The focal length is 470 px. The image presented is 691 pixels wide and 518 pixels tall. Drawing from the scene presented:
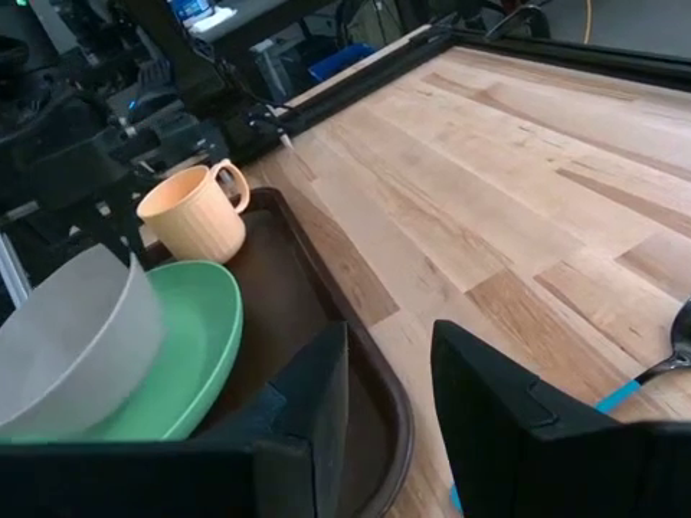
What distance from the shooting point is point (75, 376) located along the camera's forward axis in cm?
29.9

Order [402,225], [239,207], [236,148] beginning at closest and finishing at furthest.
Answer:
[402,225] → [239,207] → [236,148]

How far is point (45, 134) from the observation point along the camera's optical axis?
278mm

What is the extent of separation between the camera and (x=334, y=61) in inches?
136.29

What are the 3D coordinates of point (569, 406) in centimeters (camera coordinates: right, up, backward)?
(3.1, -2.1, -6.5)

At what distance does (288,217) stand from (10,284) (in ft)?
1.440

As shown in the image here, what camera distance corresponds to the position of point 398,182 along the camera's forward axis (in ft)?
1.646

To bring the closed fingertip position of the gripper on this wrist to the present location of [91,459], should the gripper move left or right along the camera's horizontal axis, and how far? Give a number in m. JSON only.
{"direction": "left", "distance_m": 0.028}

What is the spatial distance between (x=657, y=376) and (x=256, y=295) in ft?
1.052

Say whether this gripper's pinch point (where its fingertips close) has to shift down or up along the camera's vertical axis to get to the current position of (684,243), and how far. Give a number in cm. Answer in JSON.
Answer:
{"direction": "up", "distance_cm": 2.9}

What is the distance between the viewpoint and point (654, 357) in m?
0.253

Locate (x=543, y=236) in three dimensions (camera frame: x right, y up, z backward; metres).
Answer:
(0.150, 0.017, -0.354)

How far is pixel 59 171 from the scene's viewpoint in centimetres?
28.0

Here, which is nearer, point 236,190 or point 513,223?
point 513,223

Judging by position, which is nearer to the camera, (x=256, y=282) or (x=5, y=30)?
(x=5, y=30)

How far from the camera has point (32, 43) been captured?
0.290 meters

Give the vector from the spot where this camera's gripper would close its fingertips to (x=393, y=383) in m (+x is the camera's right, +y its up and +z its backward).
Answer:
(0.020, -0.057, -0.175)

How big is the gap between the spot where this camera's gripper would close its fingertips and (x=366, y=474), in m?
0.190

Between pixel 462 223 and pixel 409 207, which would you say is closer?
pixel 462 223

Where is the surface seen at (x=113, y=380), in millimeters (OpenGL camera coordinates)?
(-164, -86, -324)

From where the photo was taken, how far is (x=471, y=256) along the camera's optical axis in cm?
37.0

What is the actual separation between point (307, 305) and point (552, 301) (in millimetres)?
195

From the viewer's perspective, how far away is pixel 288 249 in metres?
0.484

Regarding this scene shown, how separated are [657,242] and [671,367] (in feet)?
0.334

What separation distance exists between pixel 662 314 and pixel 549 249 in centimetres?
8.9

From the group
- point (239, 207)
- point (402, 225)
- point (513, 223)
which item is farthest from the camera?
point (239, 207)

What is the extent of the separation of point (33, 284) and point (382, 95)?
608 millimetres
